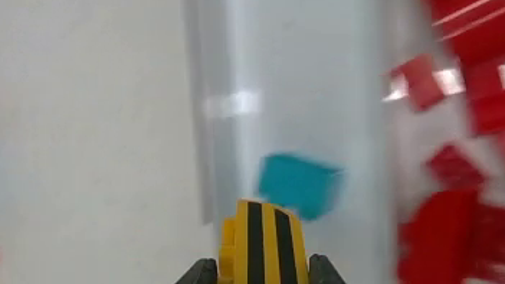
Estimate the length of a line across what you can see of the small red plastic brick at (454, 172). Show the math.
Real size ~ 1.6 cm
Endpoints: (443, 184), (468, 159)
Apparent size = sqrt((468 - 443)**2 + (184 - 159)**2) = 35 px
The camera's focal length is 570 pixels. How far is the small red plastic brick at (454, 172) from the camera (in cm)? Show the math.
Depth = focal length * real size / apparent size = 570 * 1.6 / 35 = 26.1 cm
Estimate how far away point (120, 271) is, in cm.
33.1
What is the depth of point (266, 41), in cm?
27.9
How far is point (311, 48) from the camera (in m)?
0.273
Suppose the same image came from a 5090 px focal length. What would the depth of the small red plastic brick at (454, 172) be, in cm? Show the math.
Depth = focal length * real size / apparent size = 5090 * 1.6 / 35 = 232.7 cm
